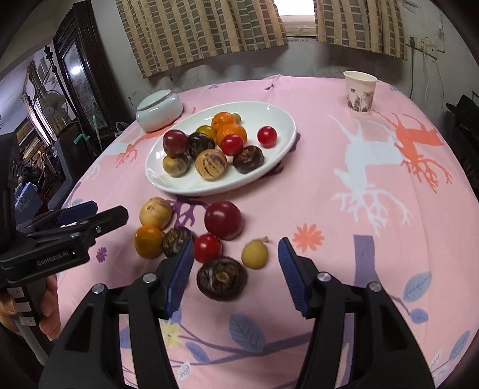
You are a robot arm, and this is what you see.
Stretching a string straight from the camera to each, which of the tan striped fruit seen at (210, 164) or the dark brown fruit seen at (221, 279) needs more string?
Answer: the tan striped fruit
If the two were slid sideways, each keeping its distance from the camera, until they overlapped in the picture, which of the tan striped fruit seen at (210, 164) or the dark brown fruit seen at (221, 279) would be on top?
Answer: the dark brown fruit
